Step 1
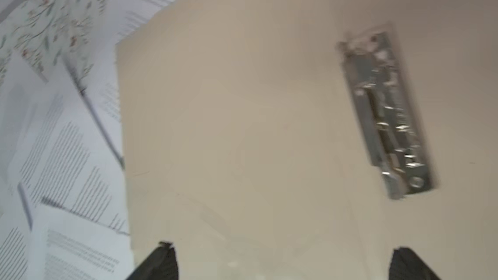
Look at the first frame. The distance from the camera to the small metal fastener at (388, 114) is 18.8 cm.
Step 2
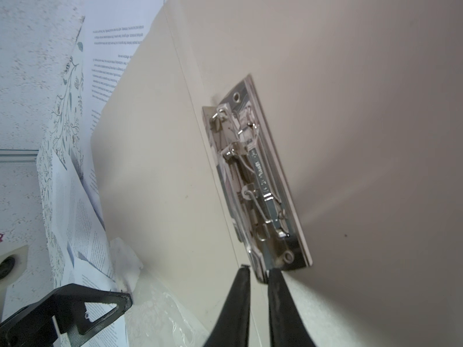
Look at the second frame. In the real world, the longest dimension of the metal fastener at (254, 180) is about 9.9 cm.
